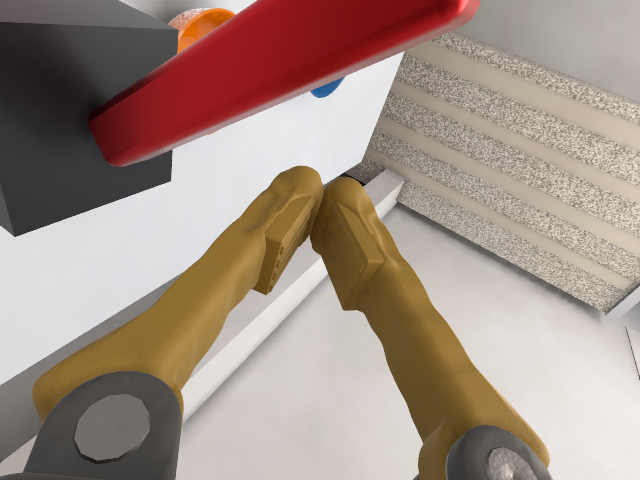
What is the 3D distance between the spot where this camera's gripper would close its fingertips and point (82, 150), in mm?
123

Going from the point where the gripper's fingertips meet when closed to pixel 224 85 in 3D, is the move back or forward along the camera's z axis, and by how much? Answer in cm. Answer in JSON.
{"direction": "back", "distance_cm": 2.1}

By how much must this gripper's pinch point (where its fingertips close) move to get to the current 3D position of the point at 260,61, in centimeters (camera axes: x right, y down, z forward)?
(-1.6, -3.8, -3.1)

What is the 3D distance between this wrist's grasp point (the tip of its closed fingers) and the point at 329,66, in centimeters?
5.1

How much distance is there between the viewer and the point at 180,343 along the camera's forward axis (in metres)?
0.067

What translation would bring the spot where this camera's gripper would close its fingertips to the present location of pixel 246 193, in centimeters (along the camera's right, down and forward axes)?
(-14.0, -7.6, 56.1)

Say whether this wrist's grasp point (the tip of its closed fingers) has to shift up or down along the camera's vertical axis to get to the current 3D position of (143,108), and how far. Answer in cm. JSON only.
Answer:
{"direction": "up", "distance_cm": 3.6}

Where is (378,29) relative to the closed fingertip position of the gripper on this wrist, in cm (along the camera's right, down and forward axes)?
(1.5, -3.6, -4.9)

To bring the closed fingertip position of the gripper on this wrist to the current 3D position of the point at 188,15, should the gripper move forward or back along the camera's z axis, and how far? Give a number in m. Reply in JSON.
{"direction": "forward", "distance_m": 0.212}

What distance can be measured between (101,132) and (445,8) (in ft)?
0.469

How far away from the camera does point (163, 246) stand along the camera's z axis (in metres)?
0.562

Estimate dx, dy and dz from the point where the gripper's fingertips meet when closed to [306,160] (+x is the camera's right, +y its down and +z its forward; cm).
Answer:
(-3.1, -17.4, 72.2)

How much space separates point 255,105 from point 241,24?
0.073 feet

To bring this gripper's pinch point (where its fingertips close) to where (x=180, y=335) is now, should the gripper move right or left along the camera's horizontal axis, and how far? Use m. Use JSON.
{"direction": "left", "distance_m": 0.025}

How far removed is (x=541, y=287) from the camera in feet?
5.258

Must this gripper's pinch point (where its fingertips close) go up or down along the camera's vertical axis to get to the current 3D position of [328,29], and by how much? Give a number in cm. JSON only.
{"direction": "up", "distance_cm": 3.9}

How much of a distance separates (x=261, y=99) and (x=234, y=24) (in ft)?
0.069

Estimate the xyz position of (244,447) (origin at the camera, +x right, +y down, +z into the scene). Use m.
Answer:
(-0.159, 0.436, 0.762)

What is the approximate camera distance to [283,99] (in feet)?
0.392

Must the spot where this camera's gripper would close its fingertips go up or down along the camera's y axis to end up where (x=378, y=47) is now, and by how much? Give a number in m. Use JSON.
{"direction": "up", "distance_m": 0.034}
